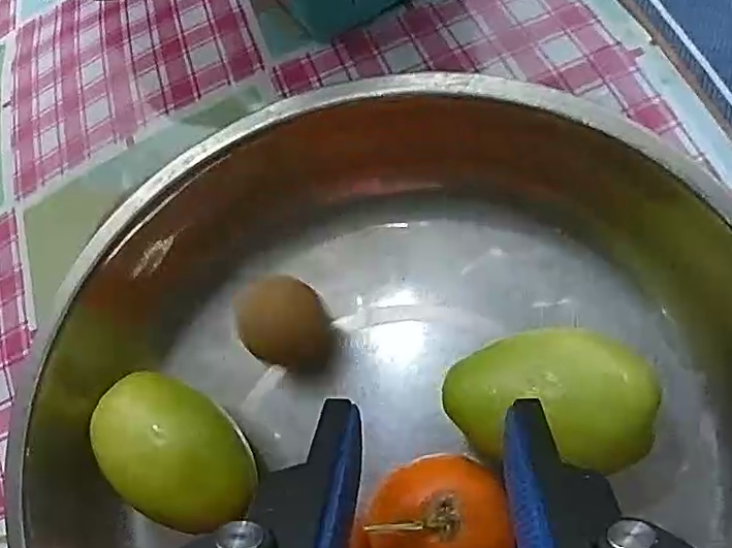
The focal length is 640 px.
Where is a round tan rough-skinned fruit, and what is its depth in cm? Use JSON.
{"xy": [283, 322], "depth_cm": 17.5}
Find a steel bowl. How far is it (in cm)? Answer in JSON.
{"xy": [449, 211], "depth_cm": 19.4}
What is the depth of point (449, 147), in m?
0.187
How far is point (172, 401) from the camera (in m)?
0.157
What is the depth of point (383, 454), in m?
0.176
